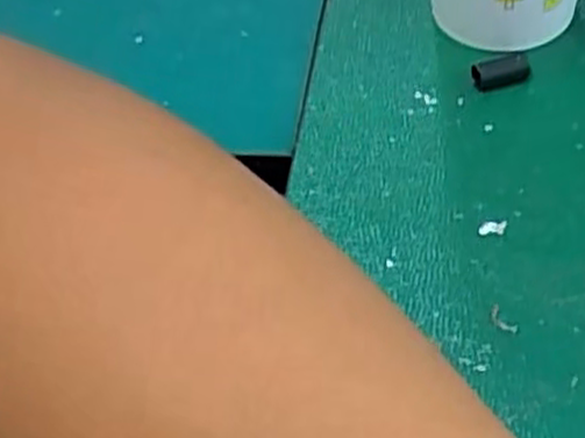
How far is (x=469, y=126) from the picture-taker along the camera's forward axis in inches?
11.53

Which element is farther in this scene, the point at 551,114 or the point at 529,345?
the point at 551,114

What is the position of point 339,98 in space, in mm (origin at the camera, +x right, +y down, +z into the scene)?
(17, -42, 309)

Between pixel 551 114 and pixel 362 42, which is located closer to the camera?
pixel 551 114

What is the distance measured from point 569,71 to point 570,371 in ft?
0.392

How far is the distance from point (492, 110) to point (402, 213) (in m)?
0.054

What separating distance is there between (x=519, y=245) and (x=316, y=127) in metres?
0.083

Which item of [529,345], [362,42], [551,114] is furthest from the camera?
[362,42]

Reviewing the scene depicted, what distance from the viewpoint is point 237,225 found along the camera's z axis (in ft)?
0.647

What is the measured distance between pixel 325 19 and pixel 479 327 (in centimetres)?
15.1

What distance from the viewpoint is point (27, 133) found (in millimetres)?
215

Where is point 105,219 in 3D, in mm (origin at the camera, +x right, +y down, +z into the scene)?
(-40, 0, 196)

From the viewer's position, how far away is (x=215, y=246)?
0.621ft

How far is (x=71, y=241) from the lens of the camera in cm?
19.6

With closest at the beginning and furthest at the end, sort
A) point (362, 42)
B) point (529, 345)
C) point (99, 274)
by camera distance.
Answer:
point (99, 274) → point (529, 345) → point (362, 42)

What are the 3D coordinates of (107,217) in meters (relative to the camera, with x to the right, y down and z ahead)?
(-0.040, 0.000, 0.196)

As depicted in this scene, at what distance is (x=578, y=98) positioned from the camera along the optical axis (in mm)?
290

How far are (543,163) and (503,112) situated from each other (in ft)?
0.091

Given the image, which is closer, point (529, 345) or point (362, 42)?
point (529, 345)

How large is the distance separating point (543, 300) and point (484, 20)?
0.109 m

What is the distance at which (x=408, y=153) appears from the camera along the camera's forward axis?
286 millimetres

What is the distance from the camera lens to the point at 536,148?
28.0 centimetres

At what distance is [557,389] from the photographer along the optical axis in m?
0.225
